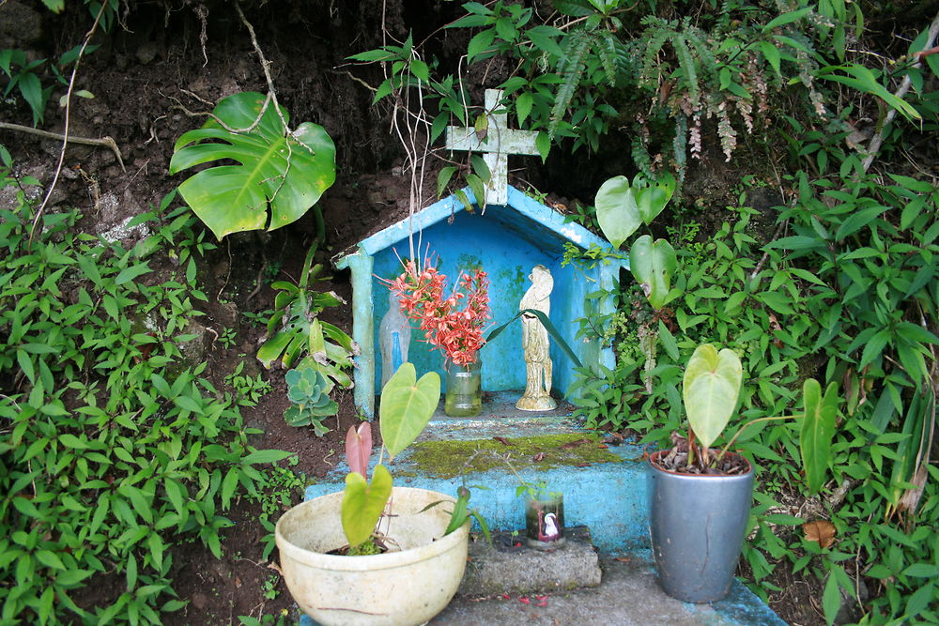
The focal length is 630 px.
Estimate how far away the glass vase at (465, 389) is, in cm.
299.6
